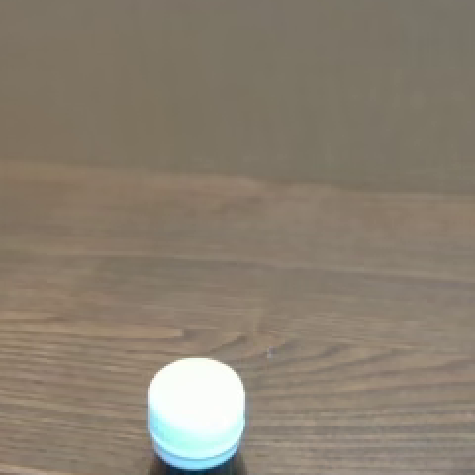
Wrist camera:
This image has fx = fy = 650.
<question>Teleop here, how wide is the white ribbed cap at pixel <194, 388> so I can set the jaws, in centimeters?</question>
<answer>2.7 cm.</answer>
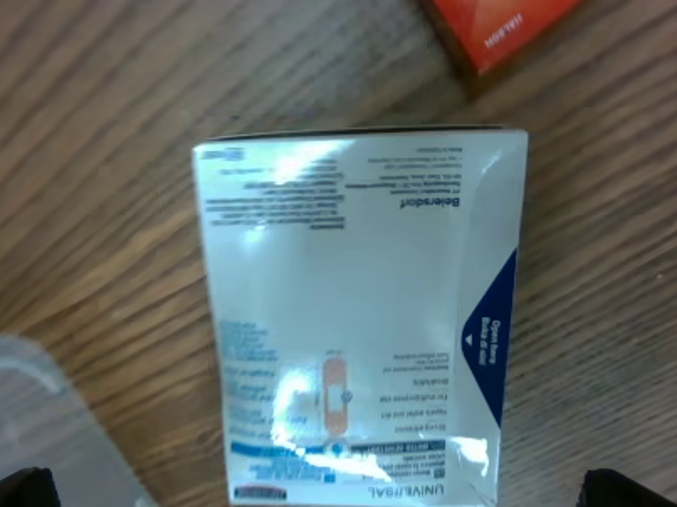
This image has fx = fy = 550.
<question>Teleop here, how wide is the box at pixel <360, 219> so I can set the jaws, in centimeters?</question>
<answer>7.7 cm.</answer>
